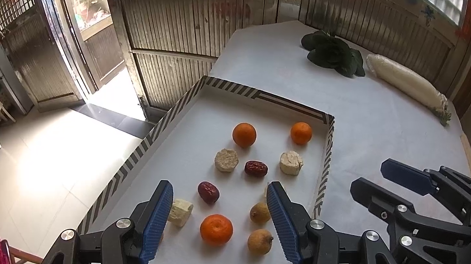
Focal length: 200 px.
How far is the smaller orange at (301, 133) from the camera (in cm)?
27.8
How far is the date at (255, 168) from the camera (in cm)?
24.2
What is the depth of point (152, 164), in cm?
25.9
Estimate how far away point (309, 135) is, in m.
0.260
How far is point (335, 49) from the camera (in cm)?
39.3
